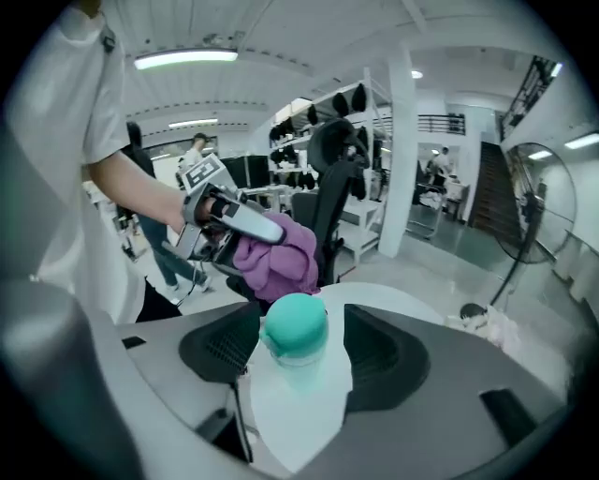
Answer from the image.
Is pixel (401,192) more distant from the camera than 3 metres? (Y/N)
N.
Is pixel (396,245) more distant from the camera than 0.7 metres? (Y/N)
Y.
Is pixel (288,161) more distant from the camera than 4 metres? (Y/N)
N.
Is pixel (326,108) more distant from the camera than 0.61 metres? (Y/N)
Y.
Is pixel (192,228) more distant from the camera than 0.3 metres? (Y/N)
N.
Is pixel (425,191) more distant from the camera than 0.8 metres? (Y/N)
Y.
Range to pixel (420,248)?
About 1.39 metres.
